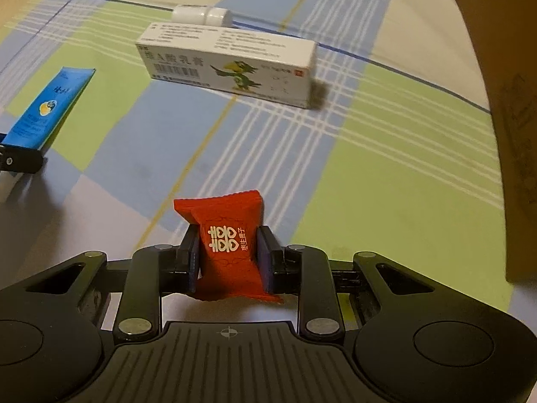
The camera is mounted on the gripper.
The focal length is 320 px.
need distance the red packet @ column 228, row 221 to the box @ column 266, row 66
0.099 metres
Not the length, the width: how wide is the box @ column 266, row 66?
0.043 metres
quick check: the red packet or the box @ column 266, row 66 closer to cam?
the red packet
